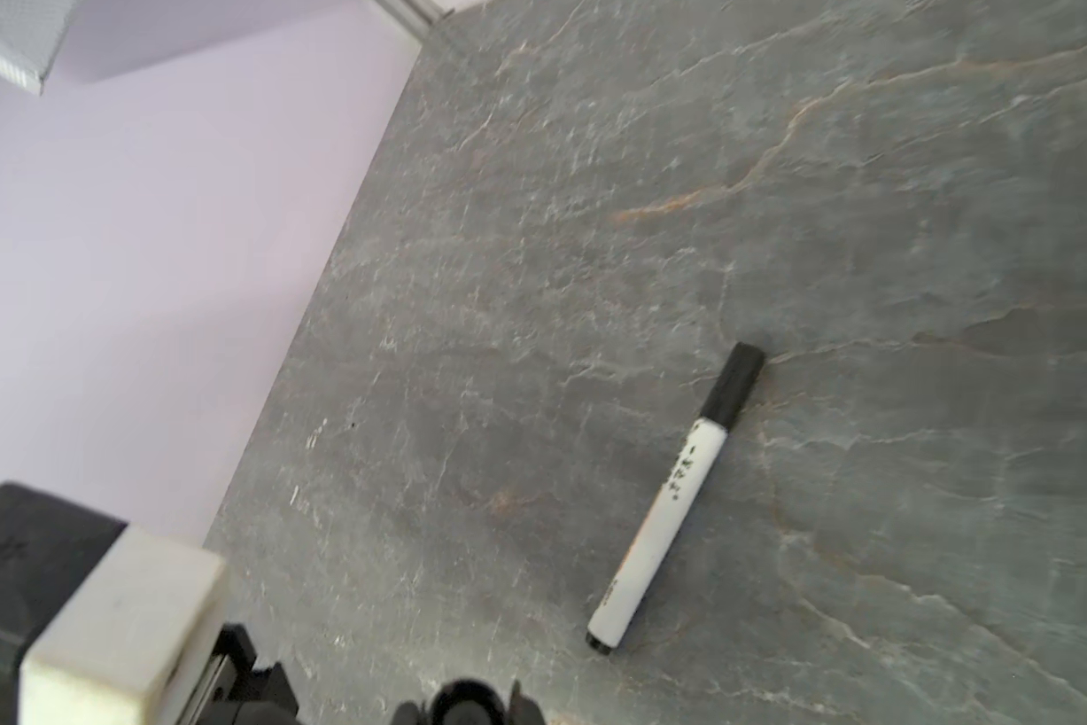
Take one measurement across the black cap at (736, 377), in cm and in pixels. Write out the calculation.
True span ≈ 3.3 cm
Edges: (714, 422), (753, 346)
Span in the image = sqrt((753 - 714)^2 + (422 - 346)^2) = 85 px
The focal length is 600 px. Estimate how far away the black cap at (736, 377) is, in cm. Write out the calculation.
Distance from the camera = focal length * true span / span in the image = 600 * 3.3 / 85 = 23.3 cm
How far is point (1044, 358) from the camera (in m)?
0.185
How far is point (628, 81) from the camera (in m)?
0.376
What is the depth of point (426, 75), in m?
0.629
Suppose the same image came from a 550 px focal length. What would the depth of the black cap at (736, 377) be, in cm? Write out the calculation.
Distance from the camera = focal length * true span / span in the image = 550 * 3.3 / 85 = 21.4 cm
